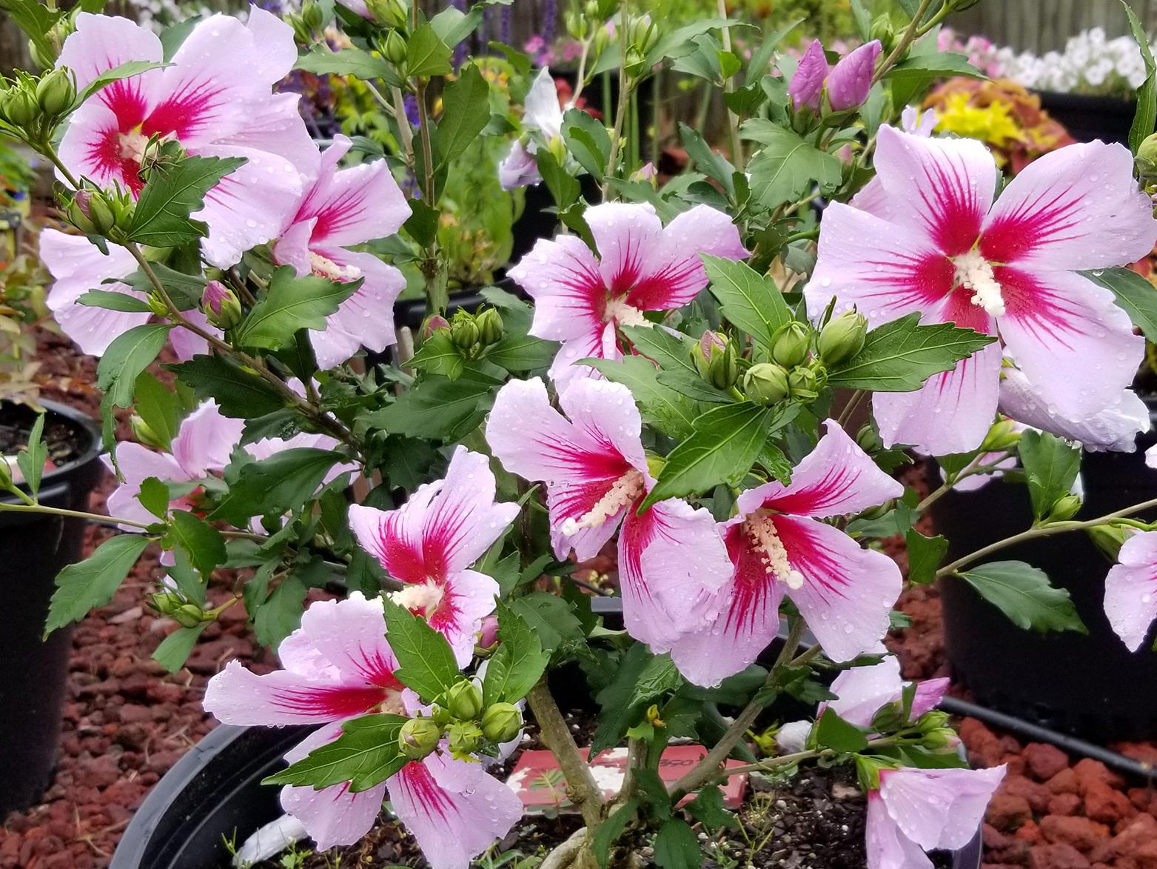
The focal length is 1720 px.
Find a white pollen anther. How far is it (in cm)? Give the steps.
Position in the image: (608, 503)
Edges: (566, 534), (642, 478)
Size in pixels = √((642 − 566)² + (534 − 478)²) = 94 px
Physical size ≈ 2.9 cm
Depth = focal length × physical size / size in pixels = 1720 × 2.9 / 94 = 53.1 cm
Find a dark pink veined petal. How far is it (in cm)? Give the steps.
Position in the image: (285, 698)
Edges: (206, 696), (384, 700)
Size in pixels = √((384 − 206)² + (700 − 696)²) = 178 px
Physical size ≈ 5.4 cm
Depth = focal length × physical size / size in pixels = 1720 × 5.4 / 178 = 52.2 cm
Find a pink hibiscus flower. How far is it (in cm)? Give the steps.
Position in the image: (611, 501)
Edges: (519, 380), (701, 621)
Size in pixels = √((701 − 519)² + (621 − 380)²) = 302 px
Physical size ≈ 9.0 cm
Depth = focal length × physical size / size in pixels = 1720 × 9.0 / 302 = 51.3 cm
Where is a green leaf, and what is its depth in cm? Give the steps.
Position in the image: (906, 355)
Edges: (827, 378), (994, 336)
Size in pixels = √((994 − 827)² + (378 − 336)²) = 172 px
Physical size ≈ 4.8 cm
Depth = focal length × physical size / size in pixels = 1720 × 4.8 / 172 = 48.0 cm
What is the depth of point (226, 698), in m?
0.518
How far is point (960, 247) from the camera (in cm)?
52.1
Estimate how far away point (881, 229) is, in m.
0.503
